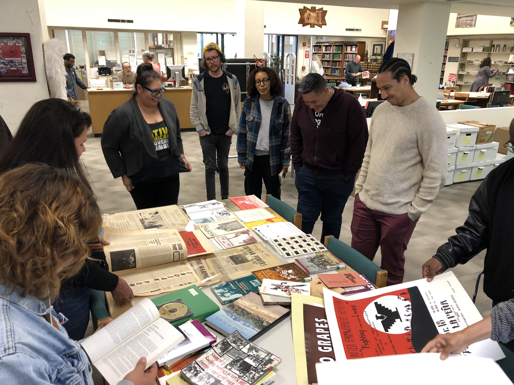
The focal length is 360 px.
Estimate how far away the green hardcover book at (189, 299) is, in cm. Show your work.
Endpoints: (151, 299), (219, 309)
Actual size ~ 25.0 cm
Size in the image = sqrt((219 - 151)**2 + (309 - 299)**2) = 69 px
Depth = focal length * actual size / size in the image = 360 * 25.0 / 69 = 130.4 cm
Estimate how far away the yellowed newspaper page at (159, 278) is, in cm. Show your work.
Endpoints: (118, 274), (201, 280)
Actual size ~ 35.2 cm
Size in the image = sqrt((201 - 118)**2 + (280 - 274)**2) = 83 px
Depth = focal length * actual size / size in the image = 360 * 35.2 / 83 = 152.7 cm
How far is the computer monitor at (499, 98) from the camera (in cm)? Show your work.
Endpoints: (491, 99), (511, 100)
Actual size ~ 36.4 cm
Size in the image = sqrt((511 - 491)**2 + (100 - 99)**2) = 20 px
Depth = focal length * actual size / size in the image = 360 * 36.4 / 20 = 655.2 cm
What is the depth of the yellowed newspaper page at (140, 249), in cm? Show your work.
Endpoints: (103, 249), (187, 251)
Actual size ~ 37.8 cm
Size in the image = sqrt((187 - 103)**2 + (251 - 249)**2) = 84 px
Depth = focal length * actual size / size in the image = 360 * 37.8 / 84 = 162.0 cm
